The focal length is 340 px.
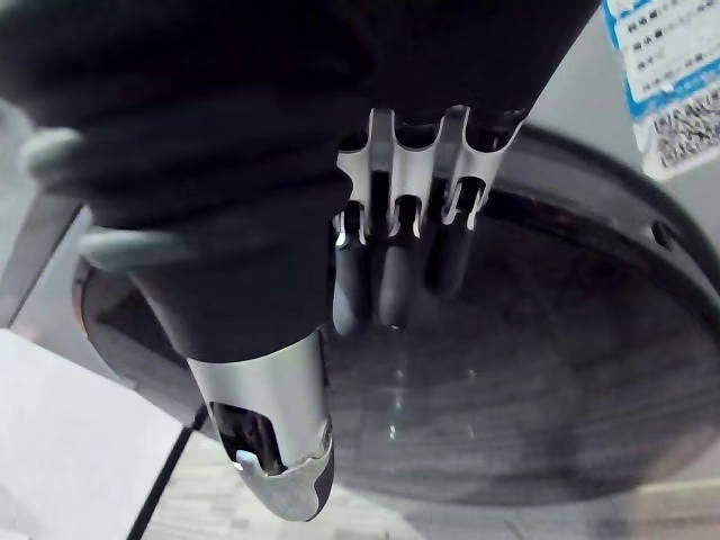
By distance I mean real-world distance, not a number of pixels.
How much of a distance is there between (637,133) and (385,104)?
9.8 cm

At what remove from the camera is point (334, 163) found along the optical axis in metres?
0.059

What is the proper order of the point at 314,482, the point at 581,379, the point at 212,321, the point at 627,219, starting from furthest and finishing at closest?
the point at 581,379
the point at 627,219
the point at 314,482
the point at 212,321

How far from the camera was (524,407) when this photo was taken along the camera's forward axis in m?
0.232

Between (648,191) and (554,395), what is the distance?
5.60 inches

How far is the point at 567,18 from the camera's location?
0.061 metres

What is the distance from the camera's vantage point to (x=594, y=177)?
0.405 feet

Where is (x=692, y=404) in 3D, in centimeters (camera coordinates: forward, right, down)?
(20.1, 20.5, 7.3)

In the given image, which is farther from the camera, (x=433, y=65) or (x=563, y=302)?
(x=563, y=302)

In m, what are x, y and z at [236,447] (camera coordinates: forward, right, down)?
(0.080, -0.027, 0.039)

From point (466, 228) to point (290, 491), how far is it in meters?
0.098

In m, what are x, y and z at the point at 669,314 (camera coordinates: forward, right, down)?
(0.160, 0.151, 0.015)

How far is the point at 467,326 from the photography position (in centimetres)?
18.0

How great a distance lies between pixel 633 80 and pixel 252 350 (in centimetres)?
13.3

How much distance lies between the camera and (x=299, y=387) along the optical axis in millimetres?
75

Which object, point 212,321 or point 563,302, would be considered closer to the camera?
point 212,321

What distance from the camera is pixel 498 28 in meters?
0.057

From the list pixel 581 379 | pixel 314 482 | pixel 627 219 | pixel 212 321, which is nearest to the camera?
pixel 212 321

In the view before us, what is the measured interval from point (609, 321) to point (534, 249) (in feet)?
0.213

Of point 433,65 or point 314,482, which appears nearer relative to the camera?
point 433,65

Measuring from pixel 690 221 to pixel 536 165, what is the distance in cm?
6.7

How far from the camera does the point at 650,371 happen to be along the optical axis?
19.0 centimetres

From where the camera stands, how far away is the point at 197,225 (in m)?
0.050
